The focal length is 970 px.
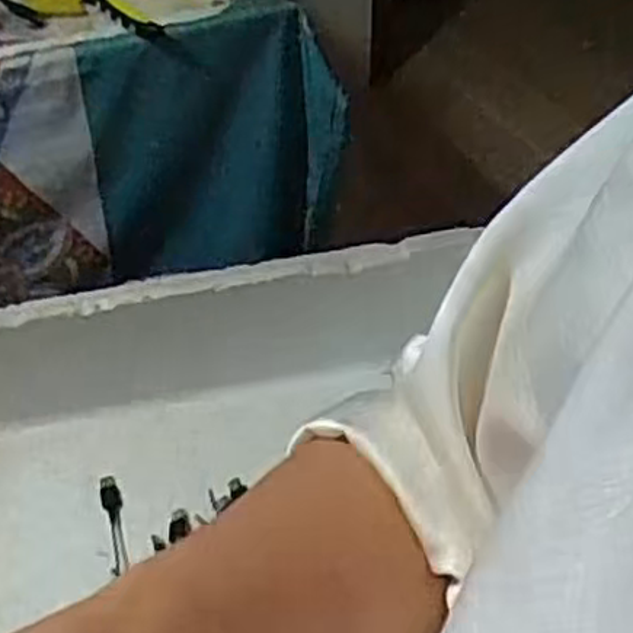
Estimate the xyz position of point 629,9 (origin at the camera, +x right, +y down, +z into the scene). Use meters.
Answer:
(0.357, -0.351, 1.115)

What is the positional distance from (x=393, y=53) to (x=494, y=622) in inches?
33.84

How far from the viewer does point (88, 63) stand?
2.465 ft

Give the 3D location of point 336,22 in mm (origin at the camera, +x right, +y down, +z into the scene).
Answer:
(22, -311, 1012)

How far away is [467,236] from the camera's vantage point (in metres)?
0.845

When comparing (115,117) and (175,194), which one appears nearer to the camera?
(115,117)

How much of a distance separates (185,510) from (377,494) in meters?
0.515

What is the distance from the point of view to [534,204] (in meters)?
0.331

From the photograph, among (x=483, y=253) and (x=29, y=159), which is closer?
(x=483, y=253)

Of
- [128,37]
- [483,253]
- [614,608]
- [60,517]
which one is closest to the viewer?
[614,608]

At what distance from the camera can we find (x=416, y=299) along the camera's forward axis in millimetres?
864

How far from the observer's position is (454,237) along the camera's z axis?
843 millimetres

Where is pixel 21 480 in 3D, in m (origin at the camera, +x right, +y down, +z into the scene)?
(-0.258, 0.143, 0.844)

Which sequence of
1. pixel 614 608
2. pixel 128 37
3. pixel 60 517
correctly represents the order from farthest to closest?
pixel 60 517, pixel 128 37, pixel 614 608

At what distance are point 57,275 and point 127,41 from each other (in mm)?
235

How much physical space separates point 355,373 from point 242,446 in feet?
0.405

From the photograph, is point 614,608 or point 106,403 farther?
point 106,403

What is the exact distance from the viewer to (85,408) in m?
0.865

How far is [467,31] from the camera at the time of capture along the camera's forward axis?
40.50 inches

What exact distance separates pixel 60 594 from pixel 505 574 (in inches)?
25.01

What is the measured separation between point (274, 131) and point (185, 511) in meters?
0.345

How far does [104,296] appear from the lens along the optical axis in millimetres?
796

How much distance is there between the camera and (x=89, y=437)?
86.0 centimetres
